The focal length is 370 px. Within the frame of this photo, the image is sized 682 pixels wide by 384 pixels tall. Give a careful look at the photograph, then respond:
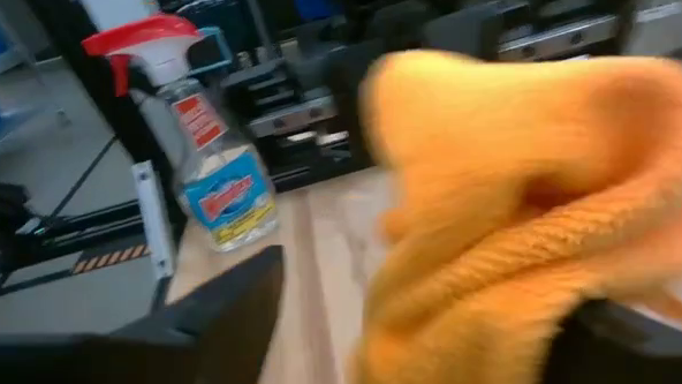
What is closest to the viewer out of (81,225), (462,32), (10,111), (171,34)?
(462,32)

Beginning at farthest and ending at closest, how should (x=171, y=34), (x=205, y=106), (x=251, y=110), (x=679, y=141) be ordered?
(x=205, y=106), (x=171, y=34), (x=251, y=110), (x=679, y=141)

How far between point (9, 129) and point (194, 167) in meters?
4.205

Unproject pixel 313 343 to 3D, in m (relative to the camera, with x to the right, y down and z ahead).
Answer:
(-0.025, 0.139, 0.344)

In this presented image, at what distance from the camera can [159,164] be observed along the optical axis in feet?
1.608

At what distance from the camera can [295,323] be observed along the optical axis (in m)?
0.364

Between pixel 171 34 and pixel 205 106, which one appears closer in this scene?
pixel 171 34

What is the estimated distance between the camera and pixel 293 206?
20.22 inches

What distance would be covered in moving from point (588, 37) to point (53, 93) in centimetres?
505.0

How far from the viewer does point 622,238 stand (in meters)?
0.071

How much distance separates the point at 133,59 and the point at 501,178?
36.1cm

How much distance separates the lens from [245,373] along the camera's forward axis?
0.253ft

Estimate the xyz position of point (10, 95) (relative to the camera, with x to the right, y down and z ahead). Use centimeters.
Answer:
(-338.0, -99.1, 390.5)

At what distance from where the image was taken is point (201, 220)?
42.7 centimetres

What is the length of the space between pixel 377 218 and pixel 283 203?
14.1cm

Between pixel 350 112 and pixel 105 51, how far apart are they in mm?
275

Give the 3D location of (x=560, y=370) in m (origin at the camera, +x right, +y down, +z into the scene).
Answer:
(0.043, 0.035, 0.071)

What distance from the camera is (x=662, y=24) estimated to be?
0.422 m

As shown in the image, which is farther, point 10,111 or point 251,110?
point 10,111

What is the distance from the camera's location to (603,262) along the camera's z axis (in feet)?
0.235

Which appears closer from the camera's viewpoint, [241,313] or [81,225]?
[241,313]

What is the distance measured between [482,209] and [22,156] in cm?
399.3

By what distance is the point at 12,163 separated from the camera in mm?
3042
